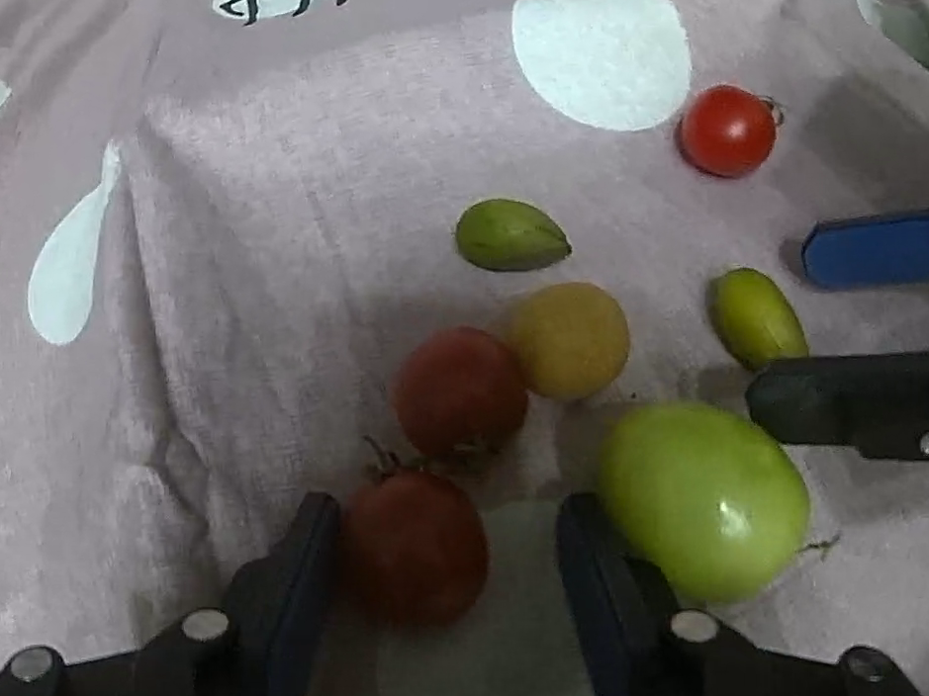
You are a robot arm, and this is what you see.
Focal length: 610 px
If the yellow-orange fruit seen at (568,341) were exchanged with the dark red tomato seen at (416,546), would the yellow-orange fruit seen at (568,341) have to travel leftward in the camera's view?
(1) yes
(2) no
(1)
If a spotlight sweeping sideways lit the bright red tomato seen at (726,130) first and then the dark red tomato seen at (416,546), which way was it moving, left or right?
(1) right
(2) left
(2)
If the arm reached for the image centre instead of the big green tomato seen at (701,501), which way would it be off from the big green tomato seen at (701,501), left or right?
(1) left
(2) right
(1)
